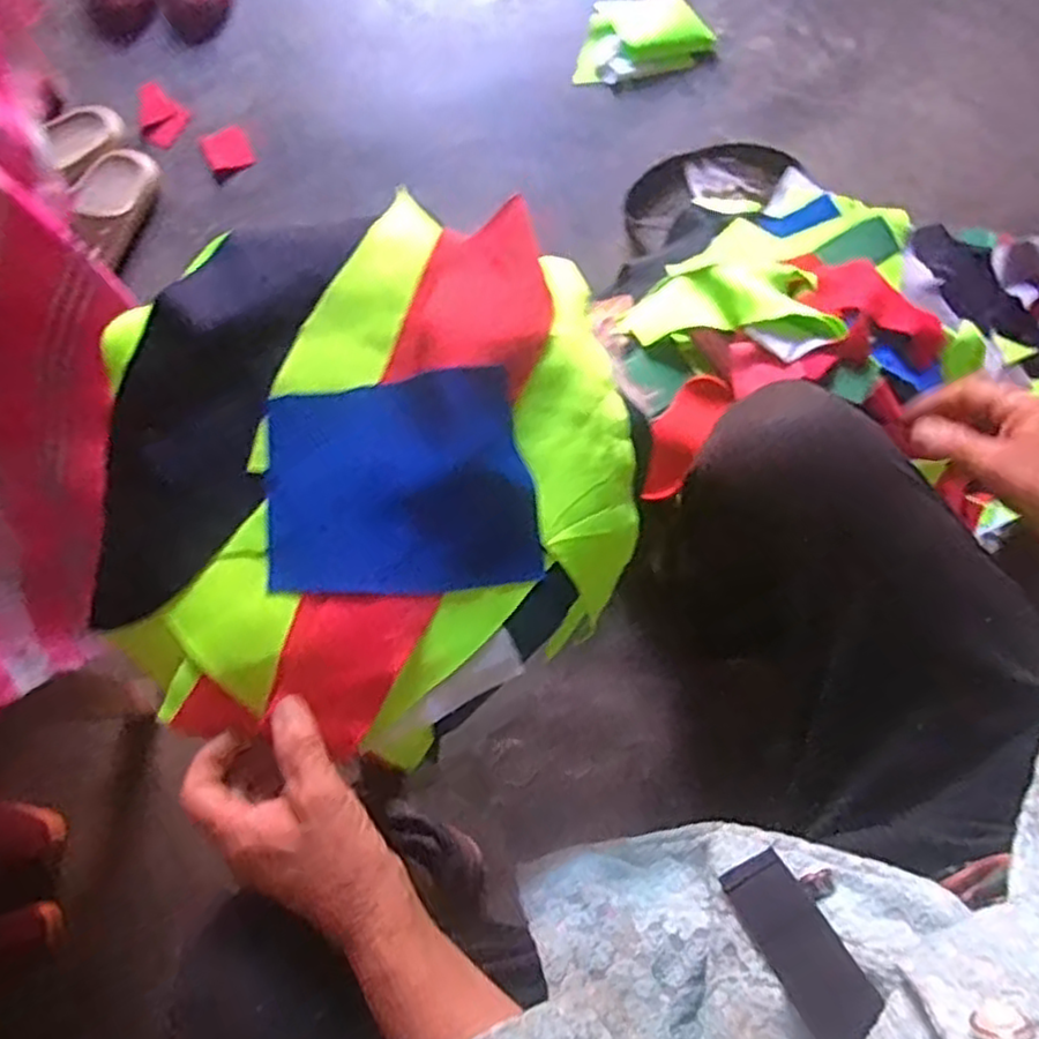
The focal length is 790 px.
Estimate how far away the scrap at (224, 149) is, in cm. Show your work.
Opposite edges: (205, 161), (250, 141)
Physical span ≈ 6.0 cm
Span in pixels = √((250 - 205)² + (161 - 141)²) = 49 px
Distance from the camera = focal length × physical span / span in pixels = 790 × 6.0 / 49 = 96.7 cm
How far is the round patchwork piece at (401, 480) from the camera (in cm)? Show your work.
Opposite edges: (398, 190), (398, 770)
Physical span ≈ 33.2 cm
Span in pixels = 770 - 190 = 580 px
Distance from the camera = focal length × physical span / span in pixels = 790 × 33.2 / 580 = 45.2 cm
